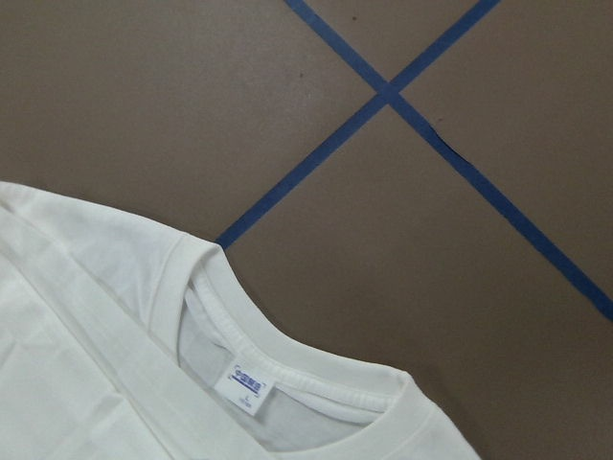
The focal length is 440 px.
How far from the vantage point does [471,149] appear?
28.5 centimetres

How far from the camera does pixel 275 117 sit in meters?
0.306

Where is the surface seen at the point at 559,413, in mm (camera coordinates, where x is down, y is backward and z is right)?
(107, -256, 146)

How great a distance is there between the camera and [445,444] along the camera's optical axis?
0.254m

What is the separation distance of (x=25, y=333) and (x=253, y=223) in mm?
172

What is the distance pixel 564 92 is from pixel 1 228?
396 millimetres

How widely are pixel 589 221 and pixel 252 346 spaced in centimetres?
22.1

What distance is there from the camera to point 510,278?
270 millimetres

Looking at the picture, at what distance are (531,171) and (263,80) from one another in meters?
0.187

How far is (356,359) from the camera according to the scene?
0.273 m

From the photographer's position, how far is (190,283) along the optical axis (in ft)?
0.948

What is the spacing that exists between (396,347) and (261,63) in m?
0.213

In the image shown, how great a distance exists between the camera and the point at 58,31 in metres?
0.340

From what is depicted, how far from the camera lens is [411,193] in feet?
0.939

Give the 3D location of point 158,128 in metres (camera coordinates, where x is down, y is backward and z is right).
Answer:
(-0.071, -0.316, -0.106)

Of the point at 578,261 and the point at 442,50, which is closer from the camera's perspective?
the point at 578,261

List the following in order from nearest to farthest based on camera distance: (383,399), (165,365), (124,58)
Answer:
(383,399) < (165,365) < (124,58)

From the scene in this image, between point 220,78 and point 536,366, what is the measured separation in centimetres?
27.9

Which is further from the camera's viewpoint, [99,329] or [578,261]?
[99,329]

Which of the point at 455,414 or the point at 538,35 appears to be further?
the point at 538,35

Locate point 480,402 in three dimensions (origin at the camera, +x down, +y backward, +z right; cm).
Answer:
(10.3, -26.2, 10.2)

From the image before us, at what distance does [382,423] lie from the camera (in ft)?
0.853

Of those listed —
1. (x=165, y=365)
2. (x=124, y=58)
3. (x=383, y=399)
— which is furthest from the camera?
(x=124, y=58)
